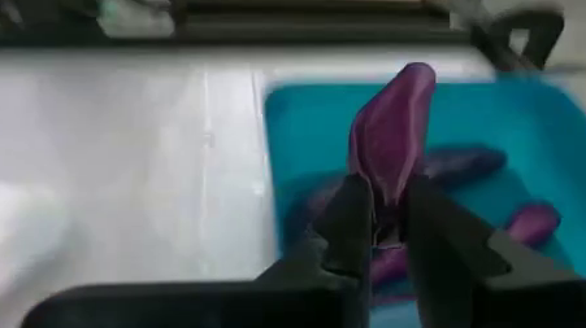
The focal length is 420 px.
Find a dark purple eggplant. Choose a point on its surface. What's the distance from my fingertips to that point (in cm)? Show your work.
Where the fingertips would meet: pixel (388, 193), depth ≈ 10.9 cm
Dark purple eggplant: pixel (534, 221), depth ≈ 23.5 cm
Forward = object depth − fingertip depth = 23.5 − 10.9 = 12.6 cm
Right of the fingertips ≈ 9.5 cm
Down from the fingertips ≈ 3.7 cm
Straight-line distance = √(forward² + right² + down²) = √(12.6² + 9.5² + 3.7²) = 16.2 cm
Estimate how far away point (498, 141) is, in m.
0.28
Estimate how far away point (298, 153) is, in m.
0.24
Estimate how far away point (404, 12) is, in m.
0.40
